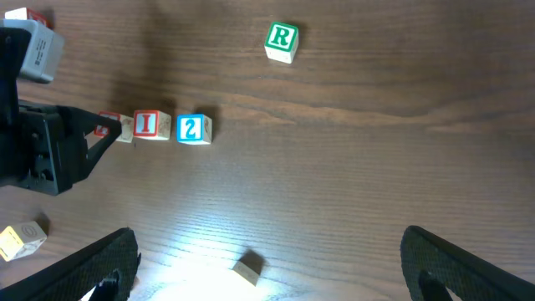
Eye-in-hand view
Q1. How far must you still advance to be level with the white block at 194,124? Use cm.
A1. That'd be 20.4 cm.

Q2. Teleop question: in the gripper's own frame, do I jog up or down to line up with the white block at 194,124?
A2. It's down.

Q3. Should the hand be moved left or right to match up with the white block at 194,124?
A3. Left for the white block at 194,124.

